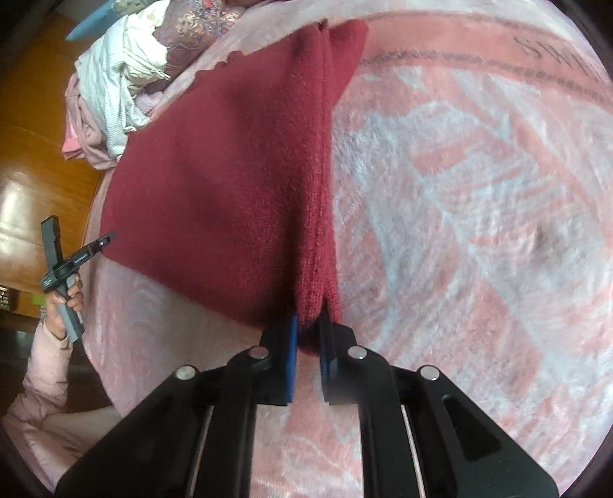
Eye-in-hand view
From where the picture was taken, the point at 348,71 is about 14.0 cm away.
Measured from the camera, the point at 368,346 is 11.0 cm away.
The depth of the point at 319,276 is 10.9 cm.
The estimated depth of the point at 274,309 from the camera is 12.8 cm.
